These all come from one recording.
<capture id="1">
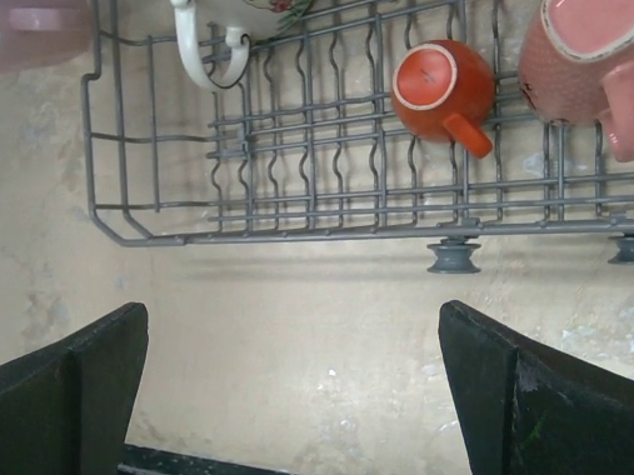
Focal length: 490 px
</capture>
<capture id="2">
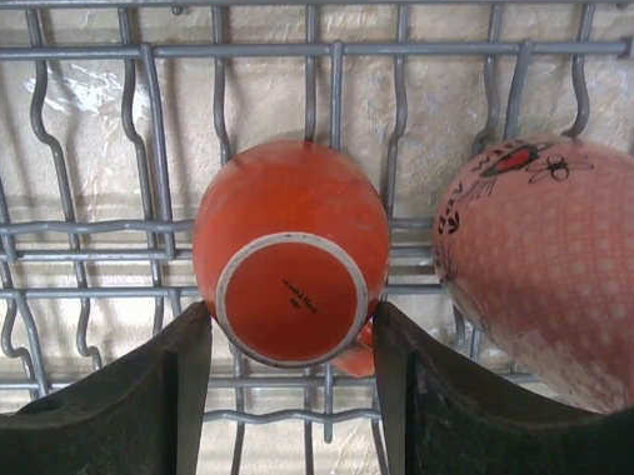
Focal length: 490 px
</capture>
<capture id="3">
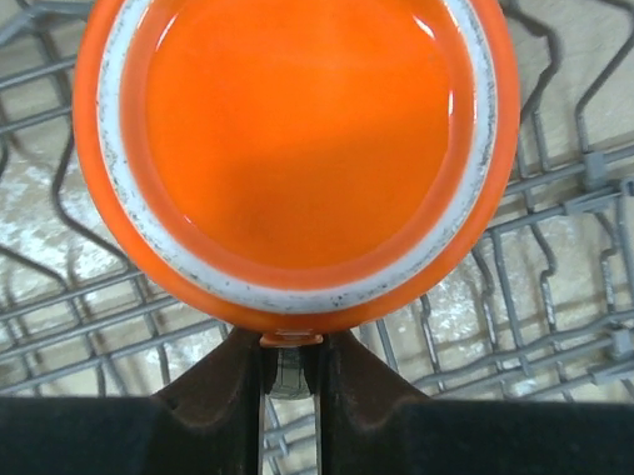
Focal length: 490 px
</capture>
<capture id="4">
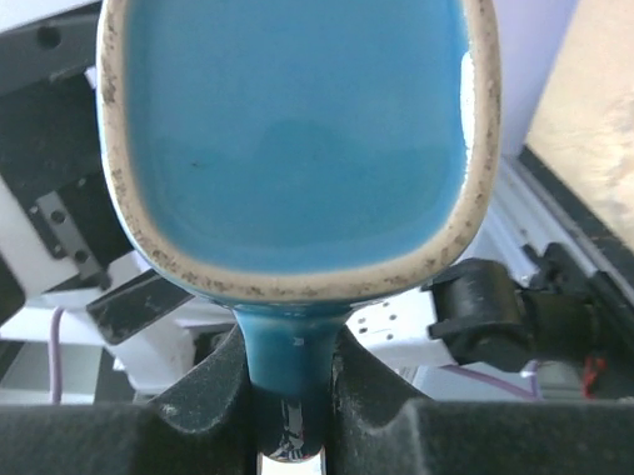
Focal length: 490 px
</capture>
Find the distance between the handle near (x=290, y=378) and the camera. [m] Around 0.094 meters.
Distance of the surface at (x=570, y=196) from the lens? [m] Around 0.521 meters.
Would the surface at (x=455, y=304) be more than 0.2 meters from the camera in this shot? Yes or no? Yes.
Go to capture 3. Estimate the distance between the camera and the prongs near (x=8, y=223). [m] Around 0.197 meters.
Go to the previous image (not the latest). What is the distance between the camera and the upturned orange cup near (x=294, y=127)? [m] Around 0.112 meters.
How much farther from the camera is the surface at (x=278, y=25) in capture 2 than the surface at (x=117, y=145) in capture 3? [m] 0.059 meters.
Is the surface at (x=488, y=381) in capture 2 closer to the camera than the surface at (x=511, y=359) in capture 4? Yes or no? Yes.
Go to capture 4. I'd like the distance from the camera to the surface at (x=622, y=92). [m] Around 0.457 meters.
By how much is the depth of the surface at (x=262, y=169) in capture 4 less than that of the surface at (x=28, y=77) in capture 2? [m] 0.088 meters.
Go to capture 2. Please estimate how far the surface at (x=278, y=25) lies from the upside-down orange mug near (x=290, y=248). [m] Around 0.080 meters.
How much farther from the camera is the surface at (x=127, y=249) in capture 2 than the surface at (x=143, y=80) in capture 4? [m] 0.111 meters.
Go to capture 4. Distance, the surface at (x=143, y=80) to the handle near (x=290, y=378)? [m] Around 0.059 meters.
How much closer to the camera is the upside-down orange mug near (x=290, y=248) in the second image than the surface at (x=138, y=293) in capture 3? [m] 0.086 meters.
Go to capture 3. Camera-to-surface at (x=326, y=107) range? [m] Around 0.112 meters.
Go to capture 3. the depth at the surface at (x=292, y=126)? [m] Around 0.112 meters.
